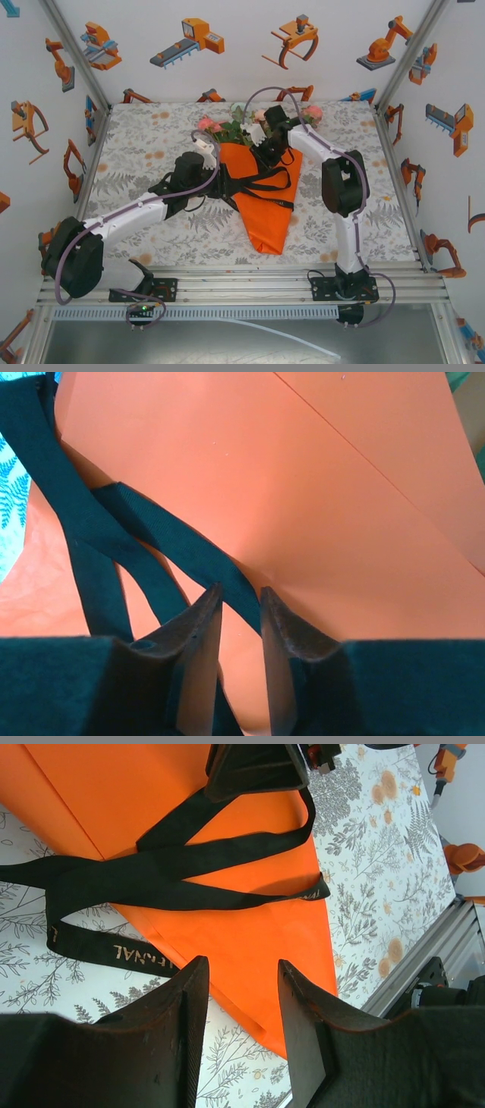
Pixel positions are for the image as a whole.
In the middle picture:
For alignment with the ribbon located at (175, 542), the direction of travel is left.
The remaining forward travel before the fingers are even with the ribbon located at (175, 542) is 0.02 meters.
